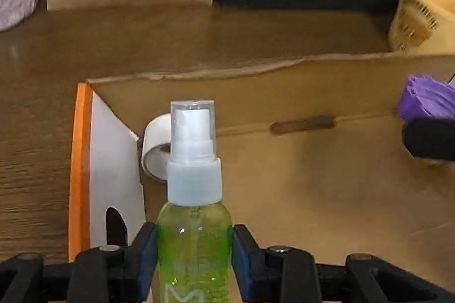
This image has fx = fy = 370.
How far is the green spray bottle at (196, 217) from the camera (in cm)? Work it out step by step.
Real span ≈ 2.8 cm
Opposite edges: (158, 216), (231, 219)
Span in the image = sqrt((231 - 158)^2 + (219 - 216)^2) = 73 px
Distance = focal length * real span / span in the image = 370 * 2.8 / 73 = 14.2 cm
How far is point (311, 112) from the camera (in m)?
0.30
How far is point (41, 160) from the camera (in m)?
0.28
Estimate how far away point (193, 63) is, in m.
0.36
